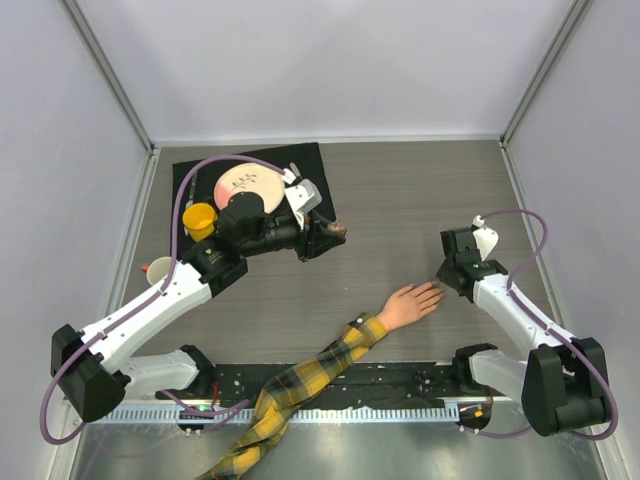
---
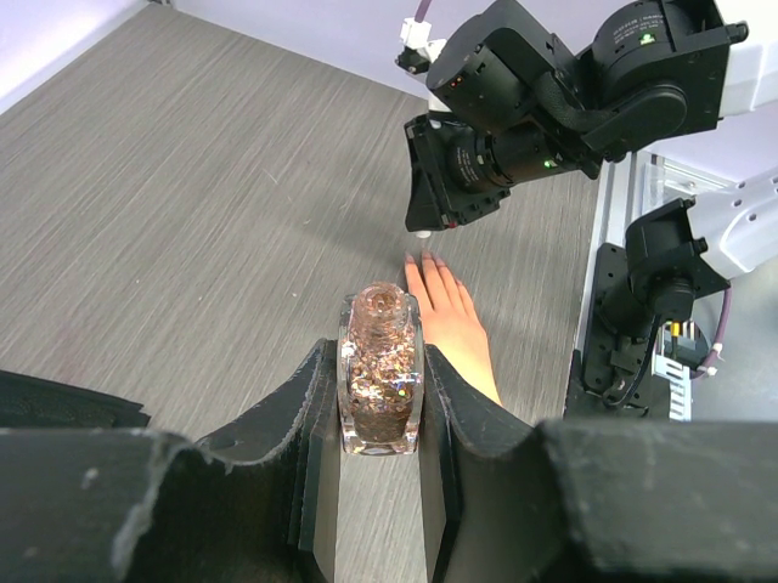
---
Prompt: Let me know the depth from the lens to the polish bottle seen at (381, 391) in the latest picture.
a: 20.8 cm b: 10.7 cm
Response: b

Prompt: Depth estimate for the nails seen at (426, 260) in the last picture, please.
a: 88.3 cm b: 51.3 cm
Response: b

